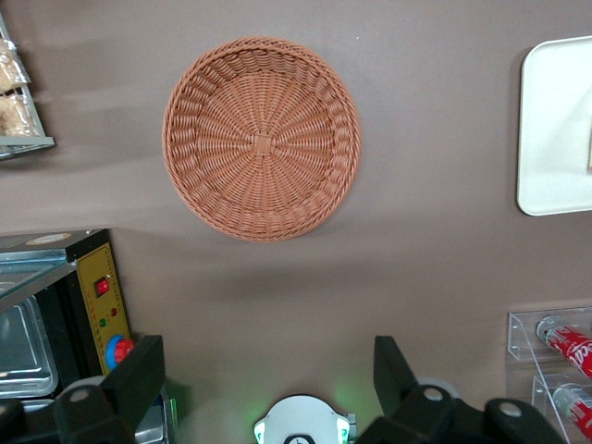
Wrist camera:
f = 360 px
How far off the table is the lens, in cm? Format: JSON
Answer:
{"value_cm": 59.1}
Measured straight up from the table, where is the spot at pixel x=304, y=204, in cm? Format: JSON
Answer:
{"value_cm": 2.2}
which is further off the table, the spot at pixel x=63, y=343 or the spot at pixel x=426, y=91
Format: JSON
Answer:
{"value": "spot at pixel x=63, y=343"}
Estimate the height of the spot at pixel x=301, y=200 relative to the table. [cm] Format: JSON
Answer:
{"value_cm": 1.7}
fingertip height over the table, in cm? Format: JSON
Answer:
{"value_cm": 44.6}
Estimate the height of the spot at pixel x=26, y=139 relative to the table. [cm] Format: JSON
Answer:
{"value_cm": 5.1}
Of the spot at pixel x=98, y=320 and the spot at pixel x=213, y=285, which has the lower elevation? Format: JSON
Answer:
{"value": "spot at pixel x=213, y=285"}
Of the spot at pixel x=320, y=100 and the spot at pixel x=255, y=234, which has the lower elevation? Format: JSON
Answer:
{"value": "spot at pixel x=320, y=100"}
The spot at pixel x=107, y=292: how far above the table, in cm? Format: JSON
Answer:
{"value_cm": 5.5}
